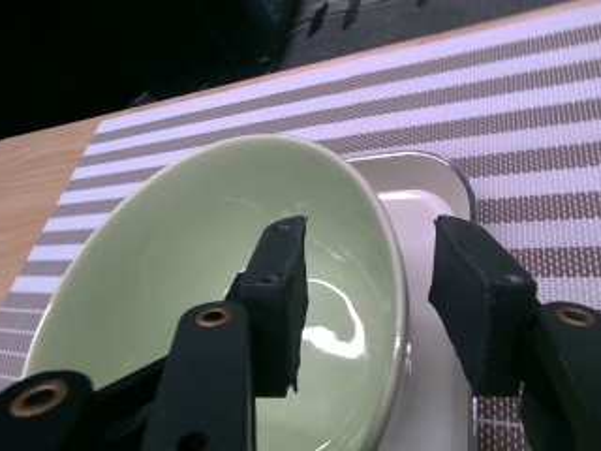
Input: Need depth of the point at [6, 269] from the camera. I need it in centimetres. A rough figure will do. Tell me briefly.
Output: Seen from the camera, the point at [6, 269] lies at a depth of 31 centimetres.
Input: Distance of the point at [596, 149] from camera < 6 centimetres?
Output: Nope
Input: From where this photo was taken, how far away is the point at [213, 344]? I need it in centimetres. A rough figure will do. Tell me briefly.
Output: The z-distance from the camera to the point at [213, 344] is 6 centimetres.
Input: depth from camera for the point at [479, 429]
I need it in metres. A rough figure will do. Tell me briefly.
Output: Measured from the camera, the point at [479, 429] is 0.13 metres away.
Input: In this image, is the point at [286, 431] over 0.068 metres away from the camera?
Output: Yep
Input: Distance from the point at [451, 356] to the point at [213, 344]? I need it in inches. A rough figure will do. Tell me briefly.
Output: The point at [451, 356] lies at a distance from the point at [213, 344] of about 4 inches.
